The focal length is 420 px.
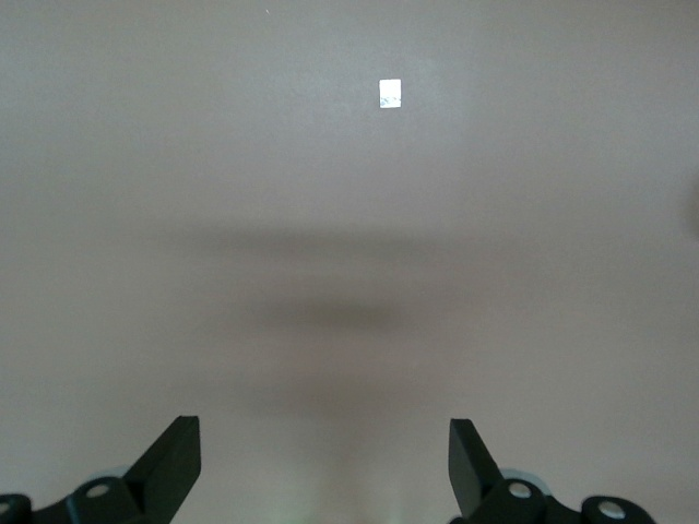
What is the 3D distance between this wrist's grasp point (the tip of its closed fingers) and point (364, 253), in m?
0.375

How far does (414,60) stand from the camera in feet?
1.544

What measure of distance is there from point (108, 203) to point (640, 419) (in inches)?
30.23

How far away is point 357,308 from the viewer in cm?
54.9

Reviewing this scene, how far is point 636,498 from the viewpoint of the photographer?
0.632 metres

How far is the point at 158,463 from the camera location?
11.9 centimetres

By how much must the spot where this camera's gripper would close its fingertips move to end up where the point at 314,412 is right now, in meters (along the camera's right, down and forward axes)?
(-0.044, 0.140, 0.423)

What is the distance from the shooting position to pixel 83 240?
522mm

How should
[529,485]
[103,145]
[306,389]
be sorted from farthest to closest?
1. [306,389]
2. [103,145]
3. [529,485]

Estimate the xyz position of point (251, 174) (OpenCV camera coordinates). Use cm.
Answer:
(-12.0, -11.0, 50.3)

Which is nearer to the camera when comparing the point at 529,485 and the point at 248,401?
the point at 529,485

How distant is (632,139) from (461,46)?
0.763 ft

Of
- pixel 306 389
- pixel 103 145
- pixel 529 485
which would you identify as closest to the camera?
pixel 529 485

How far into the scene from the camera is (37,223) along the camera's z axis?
516mm

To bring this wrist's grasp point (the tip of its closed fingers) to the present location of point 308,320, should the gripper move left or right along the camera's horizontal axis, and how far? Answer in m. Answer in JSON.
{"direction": "left", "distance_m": 0.047}

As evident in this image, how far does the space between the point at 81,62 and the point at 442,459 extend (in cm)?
68.0

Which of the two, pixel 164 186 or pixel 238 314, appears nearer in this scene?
pixel 164 186

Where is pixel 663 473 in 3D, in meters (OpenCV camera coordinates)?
(0.458, 0.305, 0.619)

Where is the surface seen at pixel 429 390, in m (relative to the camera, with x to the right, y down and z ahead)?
(0.105, 0.169, 0.579)

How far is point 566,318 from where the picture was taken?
555 mm

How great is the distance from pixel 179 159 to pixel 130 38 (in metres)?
0.136

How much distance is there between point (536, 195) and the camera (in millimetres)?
513

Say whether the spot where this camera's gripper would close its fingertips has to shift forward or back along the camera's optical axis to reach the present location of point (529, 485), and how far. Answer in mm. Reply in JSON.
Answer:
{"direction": "back", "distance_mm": 59}

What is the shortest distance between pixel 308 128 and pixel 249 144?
7.2cm

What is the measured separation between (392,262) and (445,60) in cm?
24.0

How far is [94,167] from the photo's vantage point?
0.499 meters

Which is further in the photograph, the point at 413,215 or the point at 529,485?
the point at 413,215
